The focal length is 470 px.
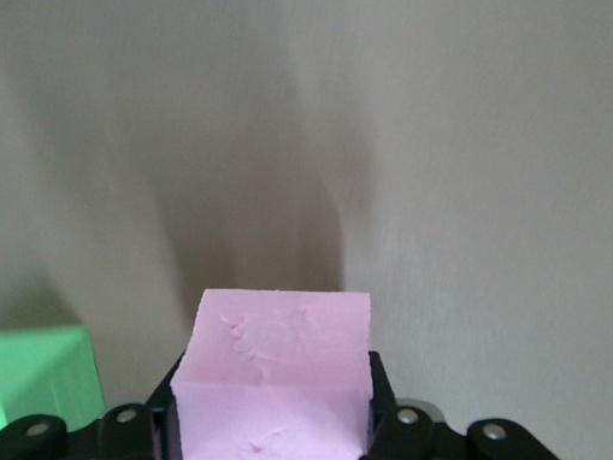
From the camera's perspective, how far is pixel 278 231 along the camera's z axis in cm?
20.8

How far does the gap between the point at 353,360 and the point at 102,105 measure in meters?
0.15

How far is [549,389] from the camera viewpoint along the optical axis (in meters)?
0.23

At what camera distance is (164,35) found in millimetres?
188

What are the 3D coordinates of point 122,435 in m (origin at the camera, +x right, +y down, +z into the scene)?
(-0.043, 0.048, 0.111)

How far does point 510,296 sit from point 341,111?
11.4 cm

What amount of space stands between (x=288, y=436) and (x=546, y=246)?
14.4cm

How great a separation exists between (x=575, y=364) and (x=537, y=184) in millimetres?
90

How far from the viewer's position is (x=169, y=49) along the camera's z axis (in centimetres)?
19.0

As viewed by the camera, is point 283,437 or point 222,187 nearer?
point 283,437

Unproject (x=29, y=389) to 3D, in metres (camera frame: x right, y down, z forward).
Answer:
(-0.104, 0.060, 0.177)

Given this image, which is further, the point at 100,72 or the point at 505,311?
the point at 505,311

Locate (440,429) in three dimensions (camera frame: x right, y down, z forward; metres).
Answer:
(0.033, 0.049, 0.115)

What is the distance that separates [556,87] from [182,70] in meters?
0.16

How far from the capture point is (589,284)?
0.21 metres

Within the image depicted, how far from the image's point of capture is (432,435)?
0.363 ft

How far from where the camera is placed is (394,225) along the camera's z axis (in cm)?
20.7

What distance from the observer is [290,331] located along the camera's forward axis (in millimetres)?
152

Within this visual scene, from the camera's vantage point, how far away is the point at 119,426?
11.4cm

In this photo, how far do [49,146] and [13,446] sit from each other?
135 mm

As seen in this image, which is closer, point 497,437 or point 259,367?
point 497,437

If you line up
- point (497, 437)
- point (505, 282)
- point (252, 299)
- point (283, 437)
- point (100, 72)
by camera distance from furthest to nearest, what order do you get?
1. point (505, 282)
2. point (100, 72)
3. point (252, 299)
4. point (283, 437)
5. point (497, 437)

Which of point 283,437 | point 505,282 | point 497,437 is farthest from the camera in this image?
point 505,282
